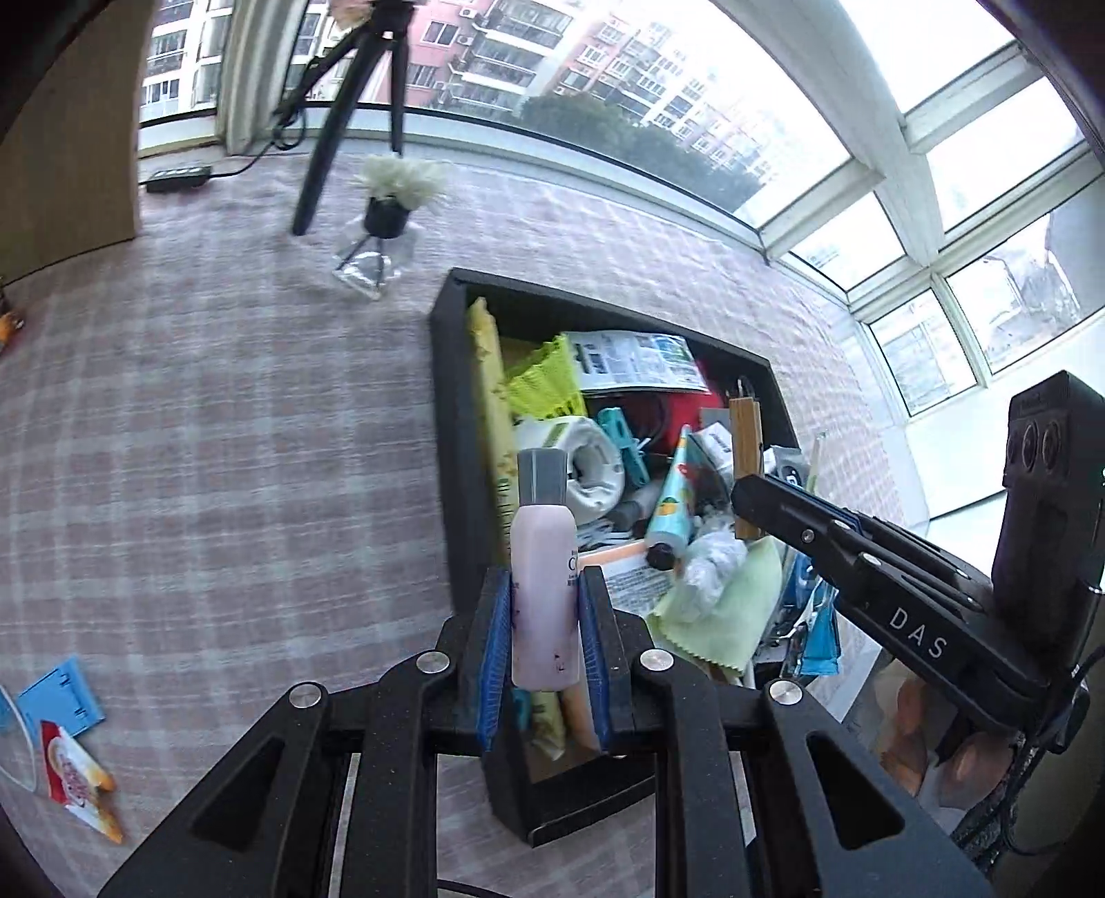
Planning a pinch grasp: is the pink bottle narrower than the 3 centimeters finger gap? Yes
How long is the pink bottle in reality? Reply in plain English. 7.3 centimeters or so.
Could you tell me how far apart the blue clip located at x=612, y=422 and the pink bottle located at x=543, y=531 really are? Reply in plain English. It's about 15.8 centimeters.
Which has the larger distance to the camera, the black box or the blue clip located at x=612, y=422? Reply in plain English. The blue clip is the farther one.
